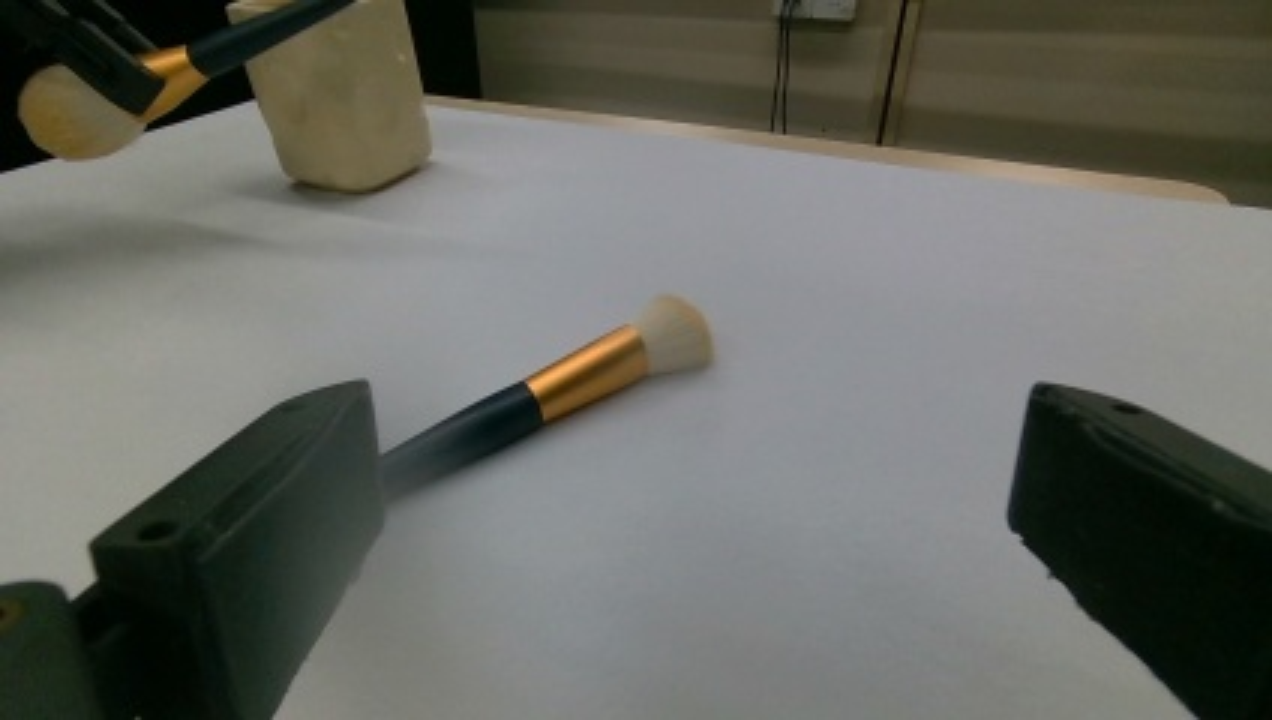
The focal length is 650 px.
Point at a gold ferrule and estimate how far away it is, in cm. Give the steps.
Pixel: (601, 367)
Edges: (537, 400), (644, 346)
Size in the image = √((644 - 537)² + (400 - 346)²) = 120 px
True size ≈ 4.5 cm
Distance = focal length × true size / size in the image = 650 × 4.5 / 120 = 24.4 cm
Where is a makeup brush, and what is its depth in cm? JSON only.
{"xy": [655, 346], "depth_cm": 24.5}
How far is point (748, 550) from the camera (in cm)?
18.6
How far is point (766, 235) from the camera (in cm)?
35.2
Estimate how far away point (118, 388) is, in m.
0.259
